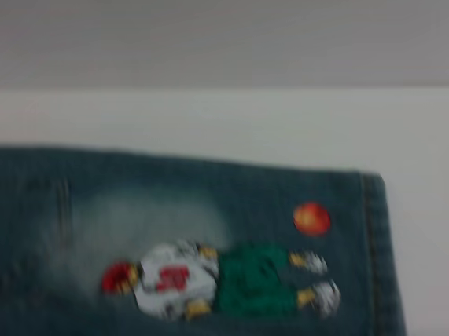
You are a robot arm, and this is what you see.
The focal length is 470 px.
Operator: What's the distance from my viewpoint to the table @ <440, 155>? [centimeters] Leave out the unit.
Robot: 40.6
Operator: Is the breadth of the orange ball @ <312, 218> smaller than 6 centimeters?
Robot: Yes
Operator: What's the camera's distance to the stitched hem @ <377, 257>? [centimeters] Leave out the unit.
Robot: 33.5
